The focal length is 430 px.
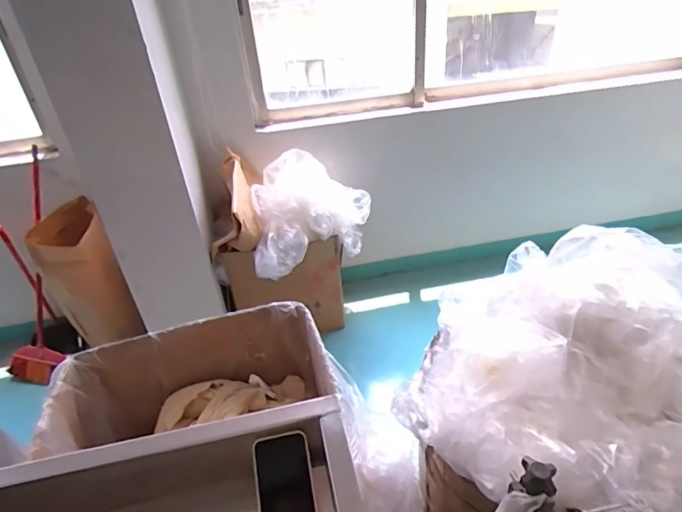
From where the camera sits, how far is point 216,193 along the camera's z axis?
200.2cm

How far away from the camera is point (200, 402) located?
3.557 feet

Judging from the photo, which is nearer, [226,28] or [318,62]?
[226,28]

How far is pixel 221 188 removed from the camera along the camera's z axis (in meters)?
2.016

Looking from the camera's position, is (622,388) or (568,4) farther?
(568,4)

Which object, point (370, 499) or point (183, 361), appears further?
point (370, 499)

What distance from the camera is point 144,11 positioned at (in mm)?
1307

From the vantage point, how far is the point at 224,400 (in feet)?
3.534

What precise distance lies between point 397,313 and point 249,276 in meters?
0.886

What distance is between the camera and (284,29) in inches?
70.64

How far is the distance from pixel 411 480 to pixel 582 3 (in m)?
2.484

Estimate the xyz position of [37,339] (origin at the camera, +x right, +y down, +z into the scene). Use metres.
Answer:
(-1.424, 0.390, 2.011)

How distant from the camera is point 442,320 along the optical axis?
46.77 inches

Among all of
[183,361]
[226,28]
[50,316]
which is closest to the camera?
[183,361]

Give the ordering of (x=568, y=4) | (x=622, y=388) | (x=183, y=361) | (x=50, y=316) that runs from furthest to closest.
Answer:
(x=568, y=4) → (x=50, y=316) → (x=183, y=361) → (x=622, y=388)

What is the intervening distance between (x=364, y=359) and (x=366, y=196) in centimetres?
95.5

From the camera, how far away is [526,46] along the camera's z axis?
214.9 cm

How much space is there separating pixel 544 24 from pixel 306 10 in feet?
4.111

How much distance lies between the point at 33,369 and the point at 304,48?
1.977 metres

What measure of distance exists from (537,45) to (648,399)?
1.941 m

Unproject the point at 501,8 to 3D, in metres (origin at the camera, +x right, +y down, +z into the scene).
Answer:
(0.748, -1.156, 2.010)

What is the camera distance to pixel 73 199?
1689mm

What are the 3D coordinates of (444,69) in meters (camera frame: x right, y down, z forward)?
(0.491, -0.885, 2.041)
